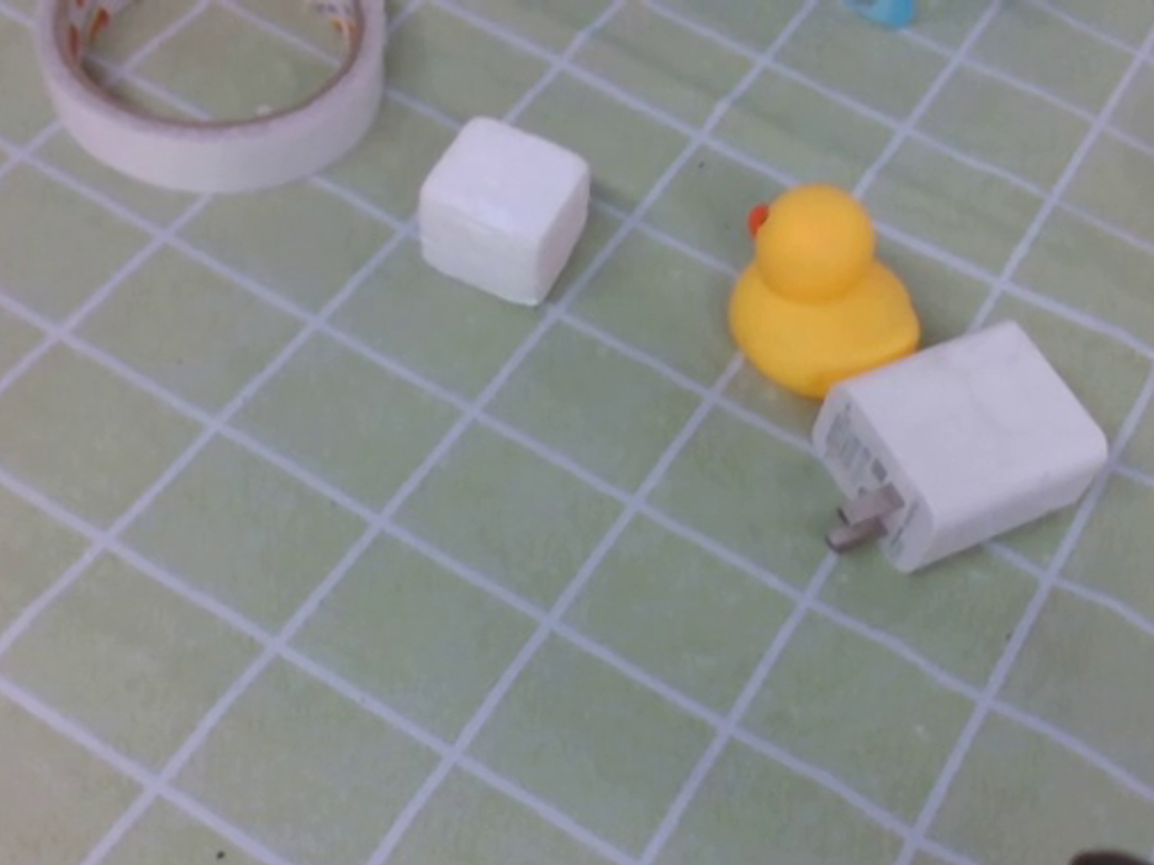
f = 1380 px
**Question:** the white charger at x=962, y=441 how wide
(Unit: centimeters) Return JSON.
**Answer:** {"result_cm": 6.2}

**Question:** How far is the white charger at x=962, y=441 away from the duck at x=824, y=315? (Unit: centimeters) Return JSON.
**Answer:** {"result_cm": 5.2}

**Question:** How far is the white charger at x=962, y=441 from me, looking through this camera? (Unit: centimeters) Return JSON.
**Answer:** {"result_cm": 34.3}

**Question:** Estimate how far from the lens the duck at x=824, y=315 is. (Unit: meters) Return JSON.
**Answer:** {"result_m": 0.365}

